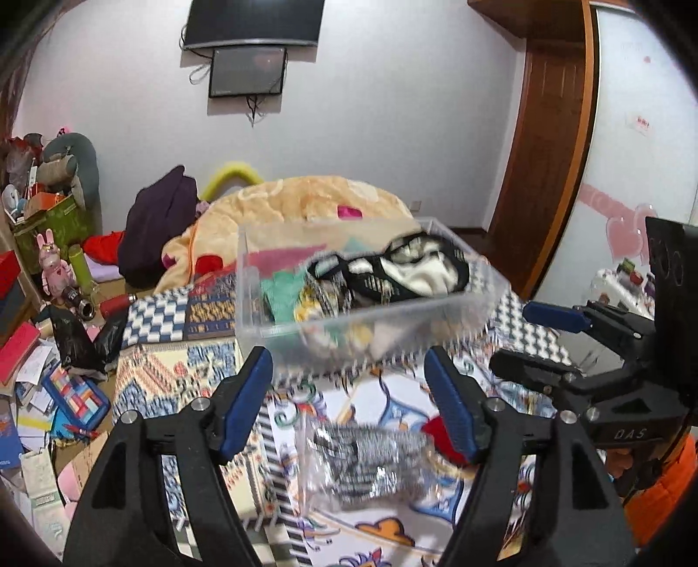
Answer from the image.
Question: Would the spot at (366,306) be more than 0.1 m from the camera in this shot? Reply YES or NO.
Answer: YES

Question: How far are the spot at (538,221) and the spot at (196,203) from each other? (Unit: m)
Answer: Looks like 2.237 m.

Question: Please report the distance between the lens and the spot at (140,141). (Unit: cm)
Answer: The depth is 99.1 cm.

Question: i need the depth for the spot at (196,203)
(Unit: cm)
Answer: It's 78.1 cm away.

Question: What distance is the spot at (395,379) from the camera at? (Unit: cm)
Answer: Roughly 23.0 cm.

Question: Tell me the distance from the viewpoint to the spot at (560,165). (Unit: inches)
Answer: 55.0 in.

